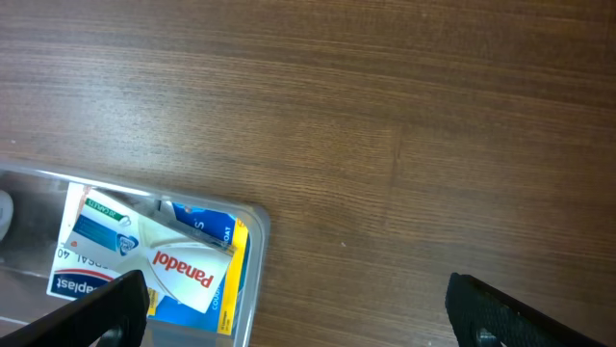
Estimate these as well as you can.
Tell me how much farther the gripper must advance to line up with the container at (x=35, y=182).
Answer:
8.2 inches
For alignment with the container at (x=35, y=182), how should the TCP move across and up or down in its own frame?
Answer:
10.9 inches to the left, 2.7 inches down
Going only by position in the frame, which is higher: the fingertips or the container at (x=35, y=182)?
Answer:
the container at (x=35, y=182)
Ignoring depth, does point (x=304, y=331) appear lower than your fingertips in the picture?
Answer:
yes
